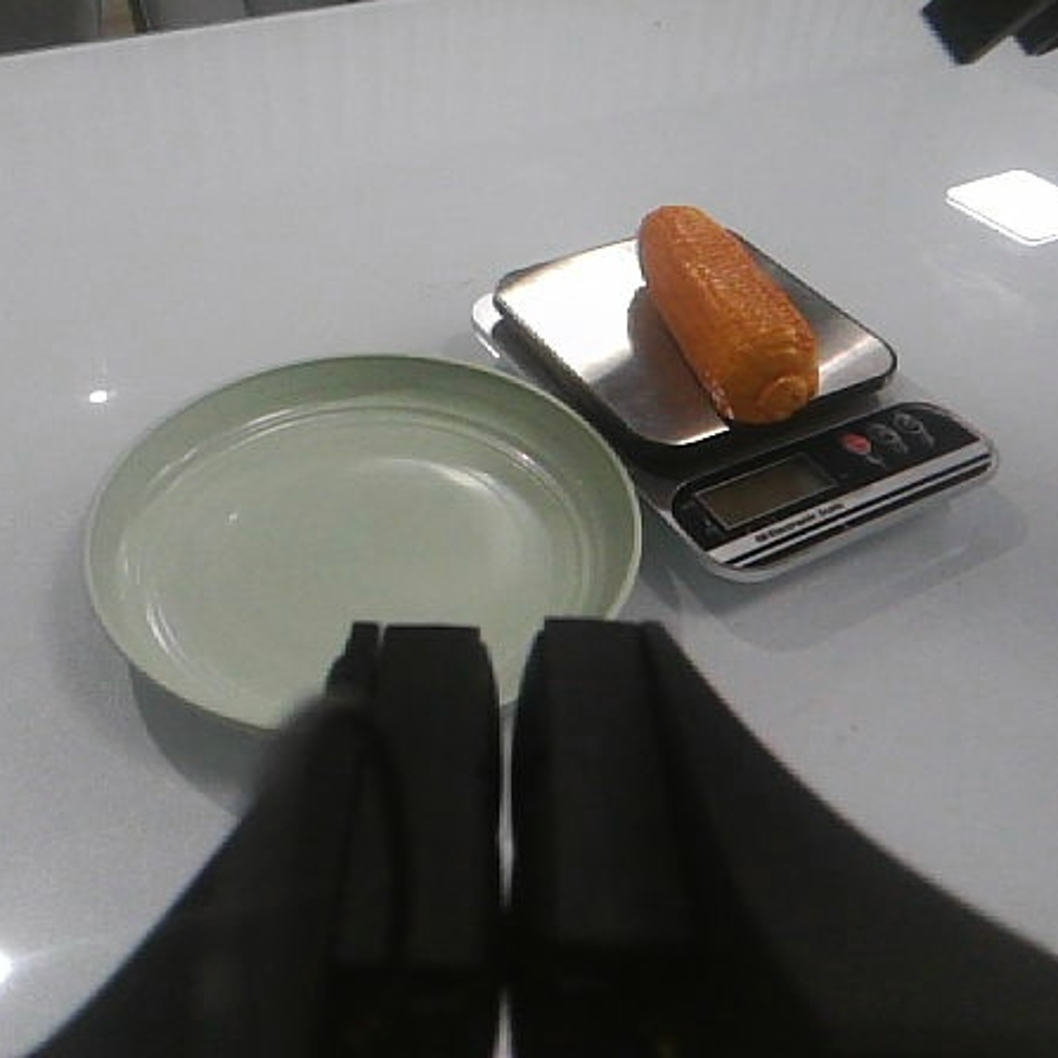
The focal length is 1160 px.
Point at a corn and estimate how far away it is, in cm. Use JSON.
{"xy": [746, 342], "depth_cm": 43.2}
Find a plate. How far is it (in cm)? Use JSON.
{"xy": [325, 495], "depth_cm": 45.8}
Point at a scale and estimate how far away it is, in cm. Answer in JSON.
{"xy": [760, 500], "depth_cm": 44.1}
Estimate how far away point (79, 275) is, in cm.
59.4
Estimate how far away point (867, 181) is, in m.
0.71
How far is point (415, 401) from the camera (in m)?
0.50
